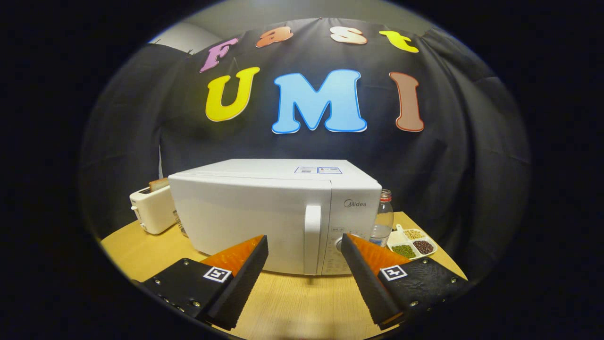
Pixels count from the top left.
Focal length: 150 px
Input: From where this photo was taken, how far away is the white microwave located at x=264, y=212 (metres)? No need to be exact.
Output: ~0.20 m.
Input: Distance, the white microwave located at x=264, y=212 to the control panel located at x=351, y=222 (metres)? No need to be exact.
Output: ~0.12 m.
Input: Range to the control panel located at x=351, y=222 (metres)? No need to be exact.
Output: ~0.20 m.
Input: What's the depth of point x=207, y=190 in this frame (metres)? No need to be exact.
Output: ~0.20 m.
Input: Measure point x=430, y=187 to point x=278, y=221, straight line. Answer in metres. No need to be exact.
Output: ~0.63 m.
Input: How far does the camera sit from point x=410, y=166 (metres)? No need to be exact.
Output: ~0.50 m.
